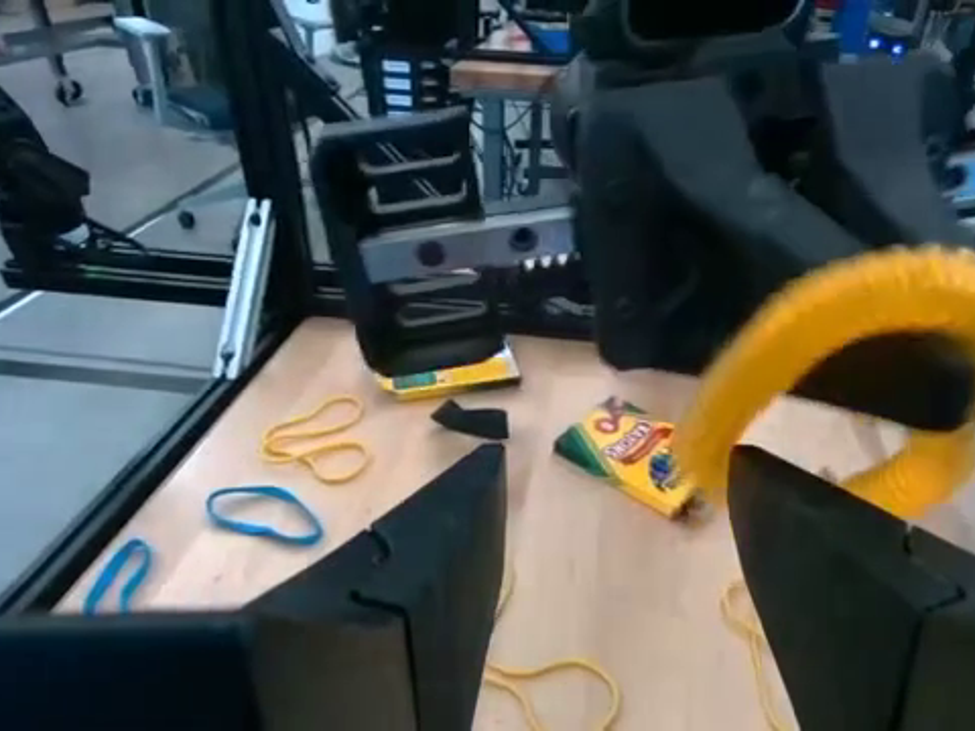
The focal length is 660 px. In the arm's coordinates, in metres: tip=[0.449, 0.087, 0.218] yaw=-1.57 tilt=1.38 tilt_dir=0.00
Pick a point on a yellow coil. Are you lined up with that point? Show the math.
Yellow coil: at (929, 287)
Going straight down, the gripper lands: below the image
Error right in the image ~ 0.031 m
Error up in the image ~ -0.013 m (measured parallel to the ground, though from here the point appears above the landing spot)
Image right, in the arm's axes = (cos(yaw), sin(yaw)) = (cos(-1.57), sin(-1.57)) = (0.001, -1.000)
Image up, in the arm's axes = (-sin(yaw), cos(yaw)) = (1.000, 0.001)
Move = error right * image right + error up * image up = 0.031 * (0.001, -1.000) + (-0.013) * (1.000, 0.001) = (-0.013, -0.031) m
New position = tip + move = (0.449, 0.087) + (-0.013, -0.031) = (0.436, 0.056) m
Distance to move = sqrt((-0.013)**2 + (-0.031)**2) = 0.034 m
Lined up (within 0.02 m)? 0.034 >= 0.02, so no
